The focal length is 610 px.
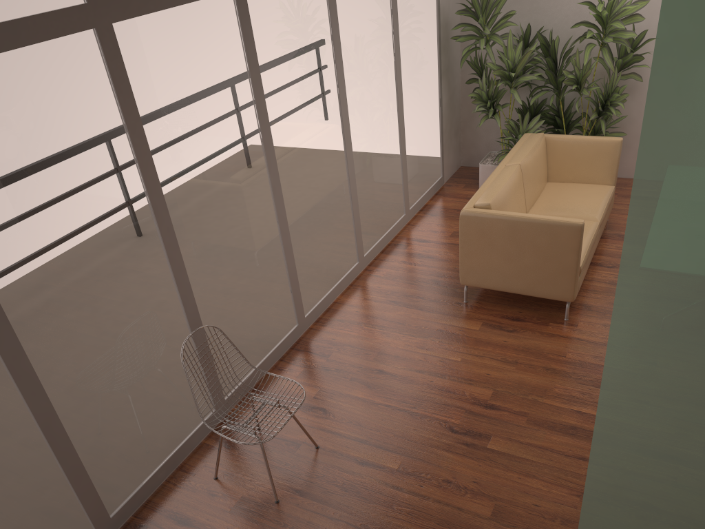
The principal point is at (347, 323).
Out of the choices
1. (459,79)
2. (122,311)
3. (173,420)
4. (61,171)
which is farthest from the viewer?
(459,79)

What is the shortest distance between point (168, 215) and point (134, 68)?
29.0 inches

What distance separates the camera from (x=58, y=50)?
2.55m

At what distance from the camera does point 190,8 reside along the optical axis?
3.14m

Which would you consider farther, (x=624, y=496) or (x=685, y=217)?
(x=624, y=496)

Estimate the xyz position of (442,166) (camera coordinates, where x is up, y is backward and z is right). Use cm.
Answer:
(174, -674, 105)

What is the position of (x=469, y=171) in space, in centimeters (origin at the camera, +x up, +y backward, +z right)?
(179, -716, 144)

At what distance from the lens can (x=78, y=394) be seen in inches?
117

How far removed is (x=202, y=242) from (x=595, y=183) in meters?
3.75

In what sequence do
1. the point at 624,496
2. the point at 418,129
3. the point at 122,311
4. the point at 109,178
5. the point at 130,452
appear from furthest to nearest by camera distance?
the point at 418,129
the point at 130,452
the point at 122,311
the point at 109,178
the point at 624,496

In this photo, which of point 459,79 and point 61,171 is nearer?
point 61,171

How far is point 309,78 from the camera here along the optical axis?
13.8 feet

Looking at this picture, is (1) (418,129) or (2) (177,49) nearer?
(2) (177,49)

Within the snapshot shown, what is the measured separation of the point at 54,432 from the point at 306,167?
8.09ft

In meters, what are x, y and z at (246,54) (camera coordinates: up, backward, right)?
(1.58, -3.57, -0.59)

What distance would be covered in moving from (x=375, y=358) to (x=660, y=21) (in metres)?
3.09

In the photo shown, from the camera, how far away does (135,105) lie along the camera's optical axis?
2.94 metres

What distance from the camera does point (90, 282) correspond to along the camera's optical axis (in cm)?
291

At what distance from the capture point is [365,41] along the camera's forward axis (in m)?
4.78

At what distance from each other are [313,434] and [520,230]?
203 cm

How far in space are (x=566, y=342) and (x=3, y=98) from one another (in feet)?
11.9

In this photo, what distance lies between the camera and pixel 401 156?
5748 millimetres

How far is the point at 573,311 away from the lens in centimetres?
461
